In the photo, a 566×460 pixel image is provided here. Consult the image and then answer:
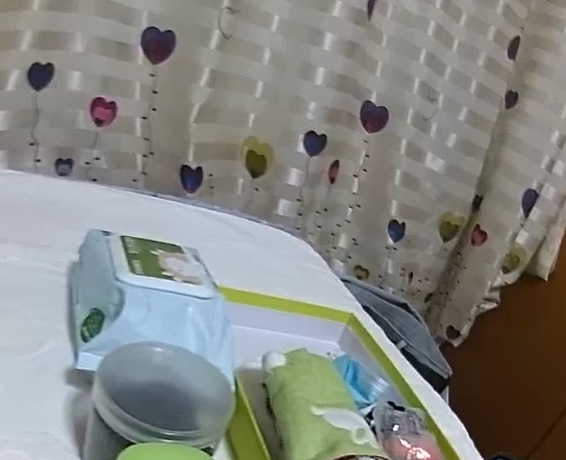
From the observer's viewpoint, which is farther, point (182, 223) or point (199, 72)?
point (199, 72)

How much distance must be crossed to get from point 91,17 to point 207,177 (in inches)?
12.94

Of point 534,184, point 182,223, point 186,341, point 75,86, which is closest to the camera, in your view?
point 186,341

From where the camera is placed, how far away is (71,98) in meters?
0.71

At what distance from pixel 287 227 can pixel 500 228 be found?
0.47 meters

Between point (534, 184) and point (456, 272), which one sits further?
point (456, 272)

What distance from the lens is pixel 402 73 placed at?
3.044 feet

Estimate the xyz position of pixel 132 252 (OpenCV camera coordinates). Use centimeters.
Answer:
(-9.9, 1.3, 32.4)

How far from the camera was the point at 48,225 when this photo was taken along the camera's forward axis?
46.0 centimetres

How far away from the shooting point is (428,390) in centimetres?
45.4

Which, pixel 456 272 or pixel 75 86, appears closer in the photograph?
pixel 75 86

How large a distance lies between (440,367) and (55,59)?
0.78 m

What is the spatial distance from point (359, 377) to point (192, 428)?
164mm

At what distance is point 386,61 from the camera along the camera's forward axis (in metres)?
0.92

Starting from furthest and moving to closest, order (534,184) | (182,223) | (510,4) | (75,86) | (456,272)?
(456,272)
(534,184)
(510,4)
(75,86)
(182,223)

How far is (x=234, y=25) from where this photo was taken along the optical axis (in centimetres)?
74.2

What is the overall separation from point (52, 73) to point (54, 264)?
0.41m

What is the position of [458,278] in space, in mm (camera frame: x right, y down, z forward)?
(401, 92, 1102)

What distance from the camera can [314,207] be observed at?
3.192ft

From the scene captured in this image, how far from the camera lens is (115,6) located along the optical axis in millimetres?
698

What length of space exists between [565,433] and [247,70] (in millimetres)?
928

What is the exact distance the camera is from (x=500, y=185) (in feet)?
3.35

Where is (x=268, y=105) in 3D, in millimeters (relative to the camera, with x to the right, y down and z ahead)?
(-20, -218, 855)
